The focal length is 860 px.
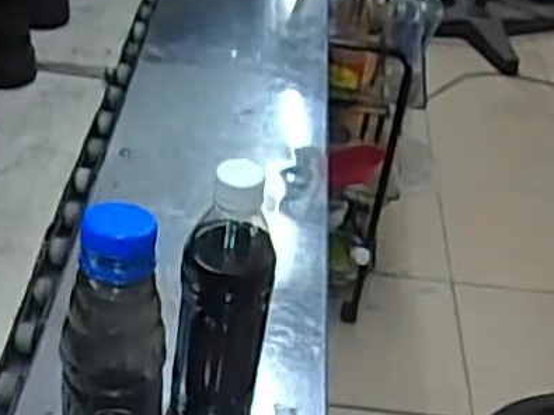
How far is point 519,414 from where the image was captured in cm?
157.9

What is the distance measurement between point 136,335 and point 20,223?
0.394 metres

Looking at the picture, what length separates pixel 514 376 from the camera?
1.793 m

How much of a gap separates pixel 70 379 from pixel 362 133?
1172 mm

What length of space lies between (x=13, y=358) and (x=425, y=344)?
48.92 inches

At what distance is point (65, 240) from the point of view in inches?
31.81

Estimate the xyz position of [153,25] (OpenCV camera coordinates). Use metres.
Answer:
(-0.165, -0.238, 1.168)

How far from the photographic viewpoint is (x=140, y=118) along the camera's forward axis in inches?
35.84

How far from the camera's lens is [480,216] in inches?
79.55

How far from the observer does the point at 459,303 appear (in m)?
1.828

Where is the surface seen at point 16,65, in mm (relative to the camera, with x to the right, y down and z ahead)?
(-302, -163, 1004)

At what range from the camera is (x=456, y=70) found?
251.7 cm

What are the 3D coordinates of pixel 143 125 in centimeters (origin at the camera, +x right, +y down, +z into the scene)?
(-13.9, -8.4, 90.5)

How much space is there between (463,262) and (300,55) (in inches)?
36.22

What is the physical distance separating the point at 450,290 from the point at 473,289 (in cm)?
4.8

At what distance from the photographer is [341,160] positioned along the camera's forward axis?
63.85 inches

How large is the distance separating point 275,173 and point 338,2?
2.044 ft

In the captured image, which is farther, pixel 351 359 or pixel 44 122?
pixel 351 359

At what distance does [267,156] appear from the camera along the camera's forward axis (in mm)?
917
